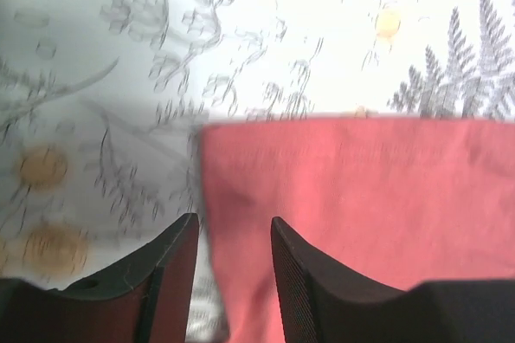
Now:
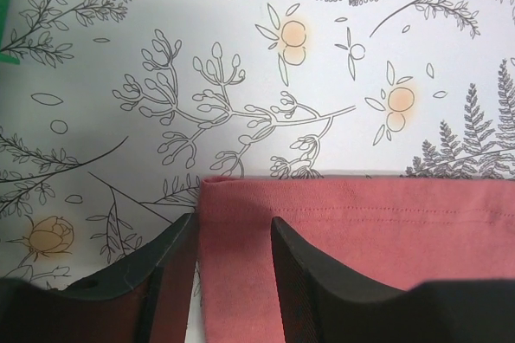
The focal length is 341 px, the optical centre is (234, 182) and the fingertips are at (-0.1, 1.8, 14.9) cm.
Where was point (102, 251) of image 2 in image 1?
[96, 183]
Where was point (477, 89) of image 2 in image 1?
[459, 14]
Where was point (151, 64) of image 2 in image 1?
out of view
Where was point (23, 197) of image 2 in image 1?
[11, 127]
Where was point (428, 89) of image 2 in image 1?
[413, 13]
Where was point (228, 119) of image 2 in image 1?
[218, 44]
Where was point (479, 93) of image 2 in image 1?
[461, 19]
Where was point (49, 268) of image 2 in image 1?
[43, 202]
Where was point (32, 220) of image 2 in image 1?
[22, 152]
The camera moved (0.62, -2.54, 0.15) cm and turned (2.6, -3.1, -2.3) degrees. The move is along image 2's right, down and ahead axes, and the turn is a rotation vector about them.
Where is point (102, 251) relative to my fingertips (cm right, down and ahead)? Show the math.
Same point in image 1: (96, 183)
Lens distortion: small
With the camera's turn undone = (96, 183) rotated by (-2.6, 3.1, 2.3) degrees = (117, 193)
Parallax in y = 193 - 251 = -58 px
Pixels from centre = 193 - 182 = 11 px
Depth = (focal length · move down - pixels from centre · move ahead) / parallax = (341 · (-2.54) - 11 · 0.15) / (-58) = (-866.14 - 1.65) / (-58) = -867.79 / (-58) = 15.0 cm
Right of the camera = (x - centre x) · depth / focal length = (102 - 234) · 15.0 / 341 = -5.8 cm
Down from the camera = (y - centre y) · depth / focal length = (251 - 182) · 15.0 / 341 = 3.0 cm
Offset = (right, down, depth) - fingertips = (-5.8, 3.0, 15.0) - (-0.1, 1.8, 14.9) = (-5.7, 1.2, 0.1) cm
Between the fingers? no
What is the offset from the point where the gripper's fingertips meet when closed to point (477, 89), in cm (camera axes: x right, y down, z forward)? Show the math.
Same point in image 1: (459, 14)
Lens distortion: small
With the camera's turn undone = (459, 14) rotated by (-2.6, 3.1, 2.3) degrees = (488, 36)
Parallax in y = 36 - 89 = -53 px
Pixels from centre = 36 - 182 = -146 px
Depth = (focal length · move down - pixels from centre · move ahead) / parallax = (341 · (-2.54) - (-146) · 0.15) / (-53) = (-866.14 - (-21.9)) / (-53) = -844.24 / (-53) = 15.9 cm
Right of the camera ≈ 11.5 cm
Down from the camera ≈ -4.4 cm
Offset = (right, down, depth) - fingertips = (11.5, -4.4, 15.9) - (-0.1, 1.8, 14.9) = (11.6, -6.2, 1.0) cm
Between the fingers? no
